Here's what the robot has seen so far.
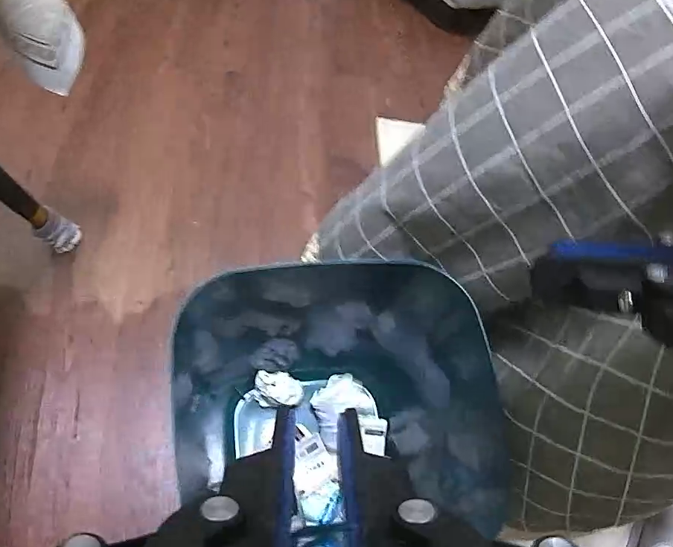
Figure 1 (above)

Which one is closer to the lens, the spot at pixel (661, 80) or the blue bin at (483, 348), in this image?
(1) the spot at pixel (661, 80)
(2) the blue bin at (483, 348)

(1)

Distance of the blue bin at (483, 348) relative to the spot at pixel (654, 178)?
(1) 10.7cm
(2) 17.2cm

(2)

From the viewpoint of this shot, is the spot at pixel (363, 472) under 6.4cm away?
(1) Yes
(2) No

(2)

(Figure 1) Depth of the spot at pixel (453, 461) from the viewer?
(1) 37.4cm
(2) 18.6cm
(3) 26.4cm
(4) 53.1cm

(1)

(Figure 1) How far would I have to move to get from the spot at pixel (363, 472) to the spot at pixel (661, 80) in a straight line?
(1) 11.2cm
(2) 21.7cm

(2)

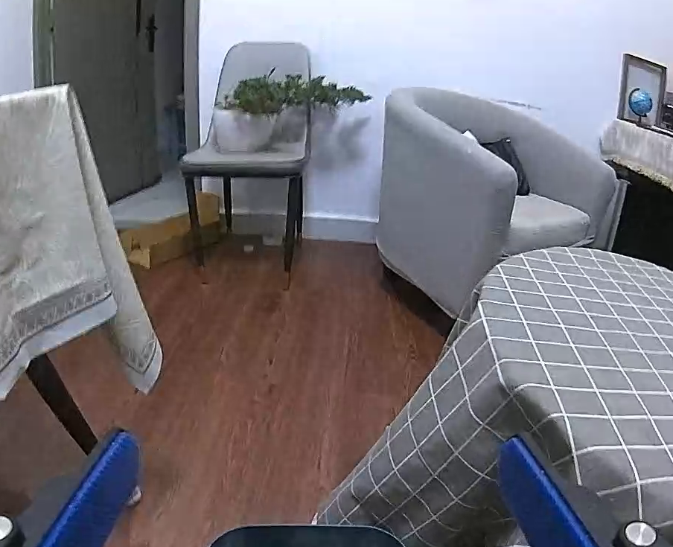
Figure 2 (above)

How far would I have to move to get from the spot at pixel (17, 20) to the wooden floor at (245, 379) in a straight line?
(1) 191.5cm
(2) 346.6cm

(1)

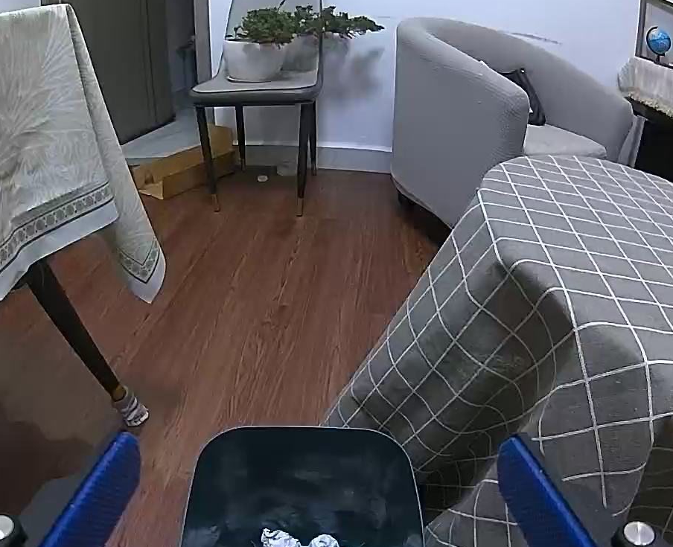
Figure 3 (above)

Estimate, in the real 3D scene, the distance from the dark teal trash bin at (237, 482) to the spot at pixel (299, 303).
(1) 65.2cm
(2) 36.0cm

(1)

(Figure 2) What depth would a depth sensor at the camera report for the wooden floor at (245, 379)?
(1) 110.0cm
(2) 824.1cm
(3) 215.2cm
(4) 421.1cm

(1)

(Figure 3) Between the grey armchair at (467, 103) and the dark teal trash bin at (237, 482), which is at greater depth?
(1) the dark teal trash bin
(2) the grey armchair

(2)

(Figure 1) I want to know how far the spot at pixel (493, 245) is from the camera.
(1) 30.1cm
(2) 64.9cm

(1)

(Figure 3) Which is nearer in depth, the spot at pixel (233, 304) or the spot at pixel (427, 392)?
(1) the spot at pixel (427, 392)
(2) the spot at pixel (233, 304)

(1)

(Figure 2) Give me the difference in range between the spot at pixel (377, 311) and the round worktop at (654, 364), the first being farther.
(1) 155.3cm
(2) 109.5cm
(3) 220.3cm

(2)

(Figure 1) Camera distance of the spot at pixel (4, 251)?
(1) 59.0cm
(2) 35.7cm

(1)

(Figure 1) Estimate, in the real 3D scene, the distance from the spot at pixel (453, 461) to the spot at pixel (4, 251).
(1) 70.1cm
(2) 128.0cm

(1)

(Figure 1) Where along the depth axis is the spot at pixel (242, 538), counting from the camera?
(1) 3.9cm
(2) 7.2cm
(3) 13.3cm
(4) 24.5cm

(2)

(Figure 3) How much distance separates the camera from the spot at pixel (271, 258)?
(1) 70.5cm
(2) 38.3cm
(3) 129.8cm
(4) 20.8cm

(3)

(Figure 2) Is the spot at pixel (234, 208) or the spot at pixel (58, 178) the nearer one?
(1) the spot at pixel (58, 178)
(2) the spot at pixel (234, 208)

(1)

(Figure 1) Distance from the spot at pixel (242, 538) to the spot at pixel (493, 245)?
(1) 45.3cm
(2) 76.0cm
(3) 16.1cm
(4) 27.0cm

(4)

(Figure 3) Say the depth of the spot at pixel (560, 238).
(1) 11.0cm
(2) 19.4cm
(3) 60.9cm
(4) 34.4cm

(4)

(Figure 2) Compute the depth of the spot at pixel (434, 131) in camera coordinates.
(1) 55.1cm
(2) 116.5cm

(2)

